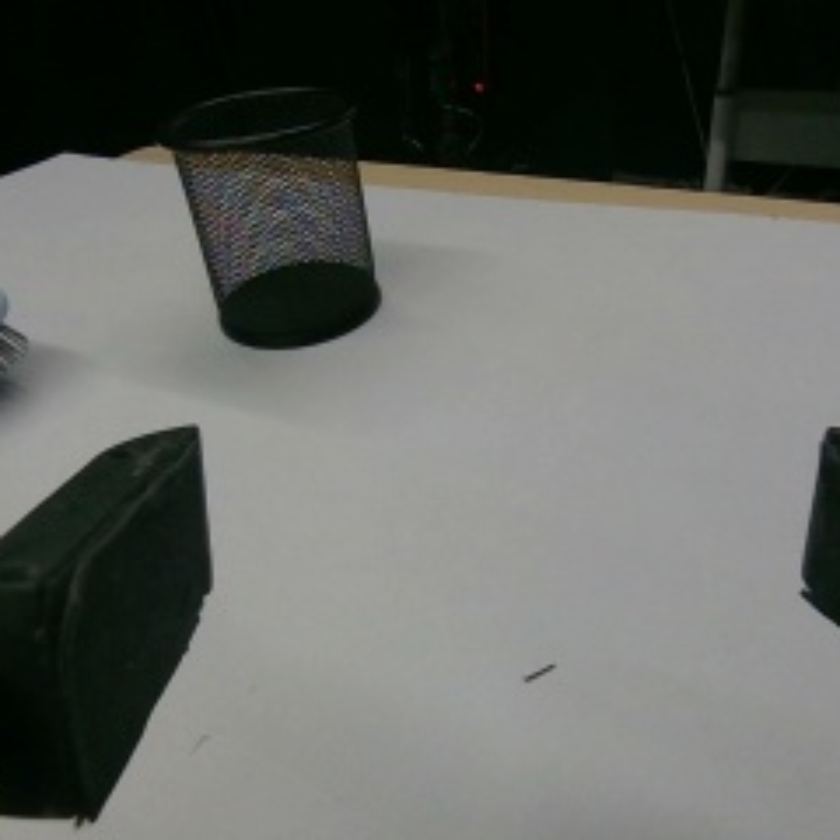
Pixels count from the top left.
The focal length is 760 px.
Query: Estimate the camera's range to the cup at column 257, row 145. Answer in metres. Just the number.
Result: 0.303
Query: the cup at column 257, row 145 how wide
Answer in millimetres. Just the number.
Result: 75
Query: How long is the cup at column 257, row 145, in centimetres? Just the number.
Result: 12.4
